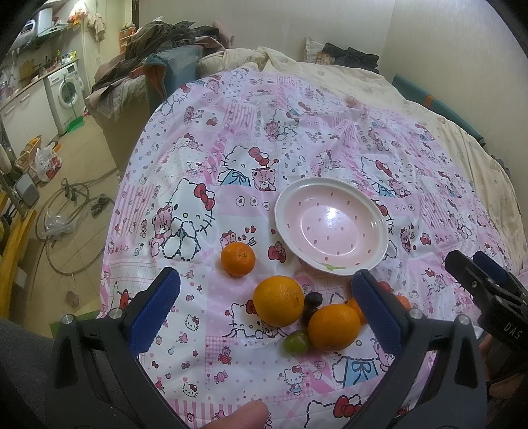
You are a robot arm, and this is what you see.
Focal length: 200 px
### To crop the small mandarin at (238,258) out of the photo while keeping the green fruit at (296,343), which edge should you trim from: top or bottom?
top

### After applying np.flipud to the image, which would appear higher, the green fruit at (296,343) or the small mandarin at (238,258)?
the green fruit

